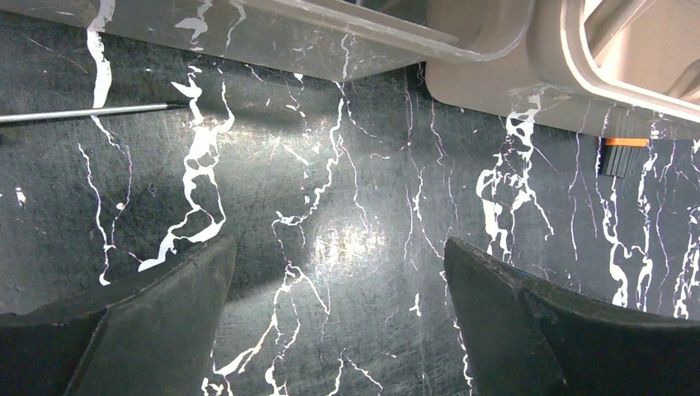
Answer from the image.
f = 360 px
| farthest of pixel x=339, y=208 and pixel x=635, y=170 | Pixel x=635, y=170. |
| pixel x=635, y=170 distance from pixel x=253, y=204 | 33.9 cm. |
| pixel x=267, y=29/pixel x=253, y=204 closer to camera | Pixel x=267, y=29. |
| pixel x=164, y=253 camera depth | 17.6 cm. |
